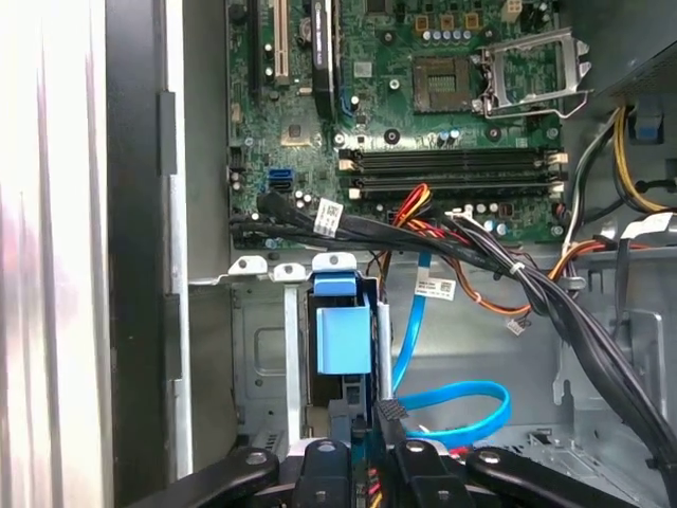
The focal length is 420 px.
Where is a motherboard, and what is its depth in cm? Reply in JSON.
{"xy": [355, 95], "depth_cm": 30.9}
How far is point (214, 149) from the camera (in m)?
0.27
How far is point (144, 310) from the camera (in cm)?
15.0
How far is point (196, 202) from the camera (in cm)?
23.0
